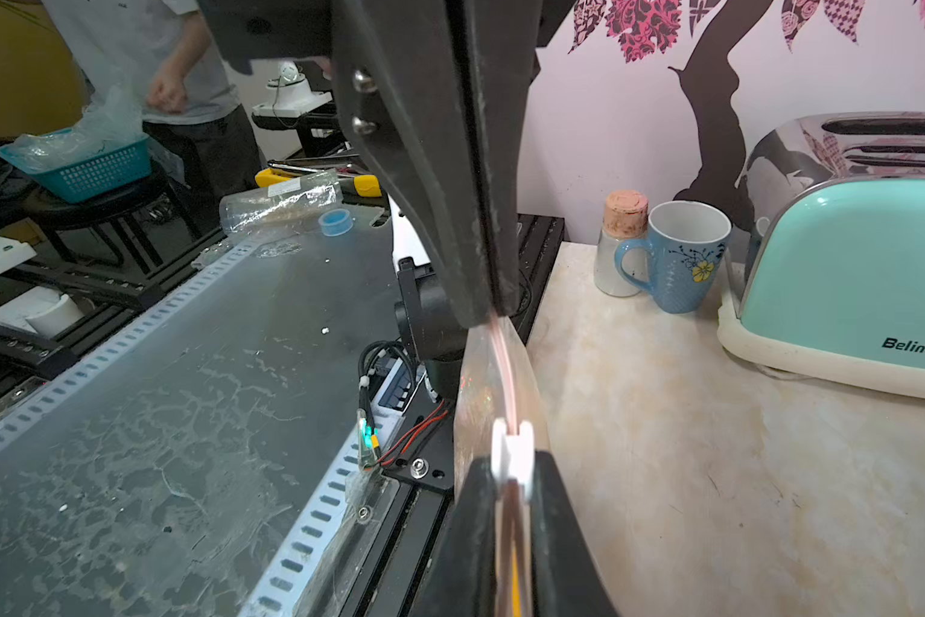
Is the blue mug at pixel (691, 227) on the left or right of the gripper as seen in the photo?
Right.

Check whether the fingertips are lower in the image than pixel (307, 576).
No.

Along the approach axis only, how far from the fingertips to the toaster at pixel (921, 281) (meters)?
About 0.212m.

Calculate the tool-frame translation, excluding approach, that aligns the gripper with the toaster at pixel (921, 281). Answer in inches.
Right: 12.4in and down: 2.9in.

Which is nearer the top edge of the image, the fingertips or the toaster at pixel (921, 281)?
The toaster at pixel (921, 281).

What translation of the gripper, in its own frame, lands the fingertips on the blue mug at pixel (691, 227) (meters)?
Right: 0.195m, down: 0.095m and forward: 0.354m.

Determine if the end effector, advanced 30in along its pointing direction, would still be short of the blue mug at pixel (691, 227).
No.

